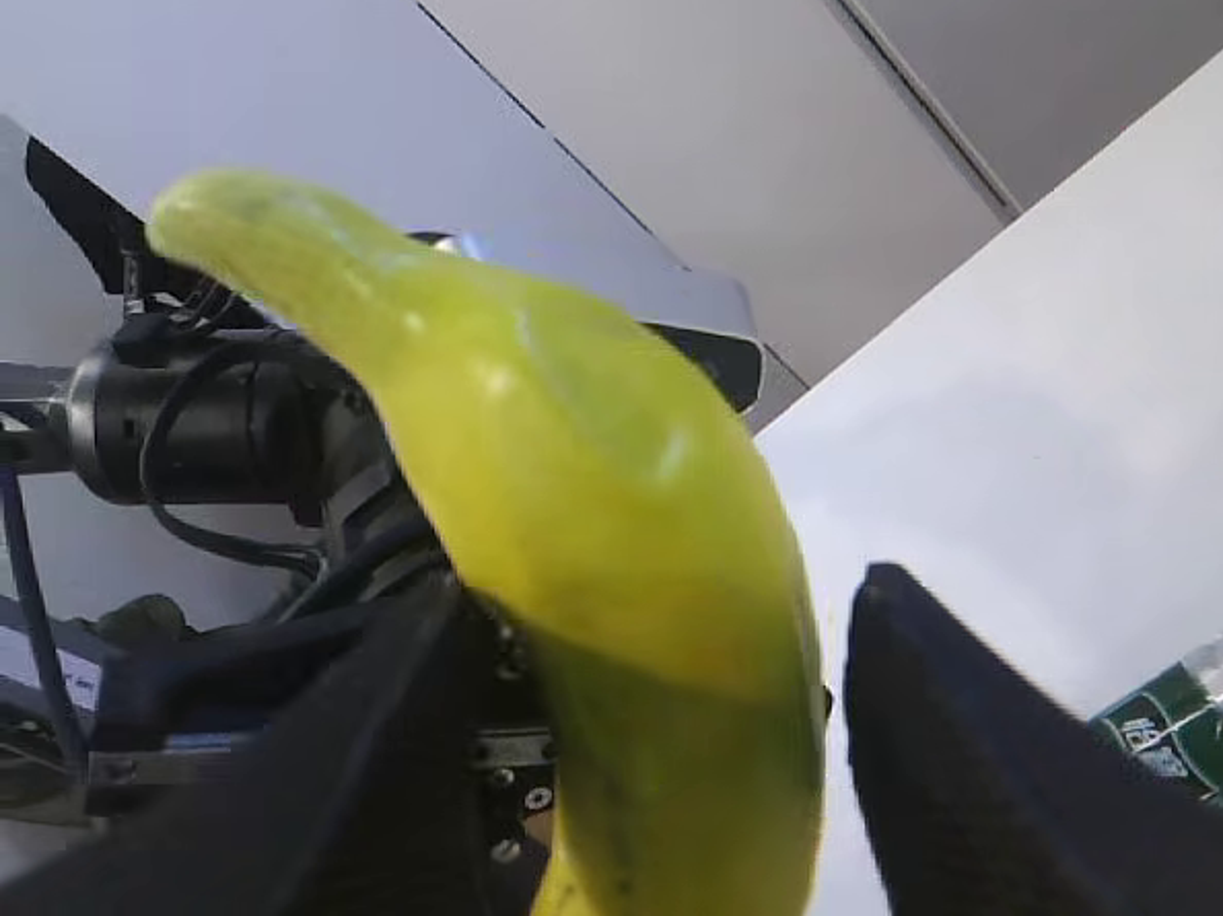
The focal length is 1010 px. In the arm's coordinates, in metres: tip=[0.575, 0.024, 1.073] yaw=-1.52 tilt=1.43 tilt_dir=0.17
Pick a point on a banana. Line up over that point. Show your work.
Banana: pixel (600, 544)
Going straight down, the gripper lands at: (652, 595)
Error right in the picture ≈ 0.007 m (measured parallel to the ground, though from here the point appears left of the landing spot)
Error up in the picture ≈ -0.008 m (measured parallel to the ground, though from here the point appears above the landing spot)
Picture right, in the arm's axes = (cos(yaw), sin(yaw)) = (cos(-1.52), sin(-1.52)) = (0.051, -0.999)
Picture up, in the arm's axes = (-sin(yaw), cos(yaw)) = (0.999, 0.051)
Move = error right × picture right + error up × picture up = 0.007 × (0.051, -0.999) + (-0.008) × (0.999, 0.051) = (-0.008, -0.007) m
New position = tip + move = (0.575, 0.024) + (-0.008, -0.007) = (0.567, 0.017) m
Length of the move = √((-0.008)² + (-0.007)²) = 0.011 m
Lined up before moving (within 0.02 m)? 0.011 < 0.02, so yes
